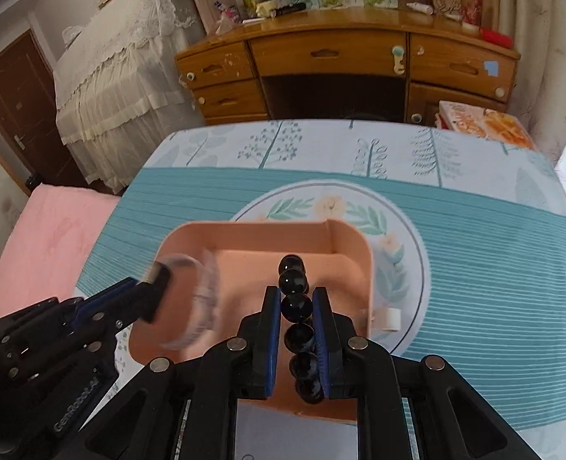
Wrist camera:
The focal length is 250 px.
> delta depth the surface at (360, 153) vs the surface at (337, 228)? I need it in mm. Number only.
99
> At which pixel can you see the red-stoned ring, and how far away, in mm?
can't see any red-stoned ring
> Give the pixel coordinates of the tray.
(350, 235)
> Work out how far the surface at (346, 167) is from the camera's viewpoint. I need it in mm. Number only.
282
